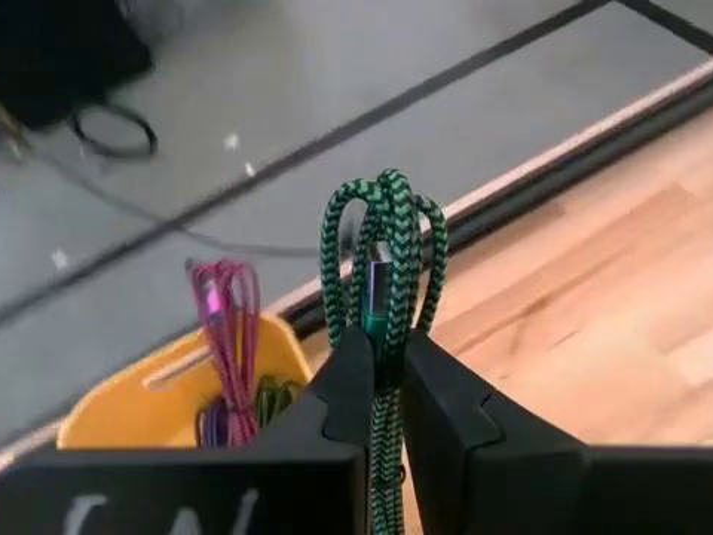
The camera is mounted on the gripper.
Q1. Guess how far the surface at (597, 283) is from the lens. I need it in meters.
A1. 0.33

Q2. Please estimate how far the surface at (207, 364) lies from the surface at (694, 107). I need it in meters.
A2. 0.41

Q3. Can you measure the surface at (269, 128) to the surface at (597, 283)? I need it in meters.
A3. 1.61

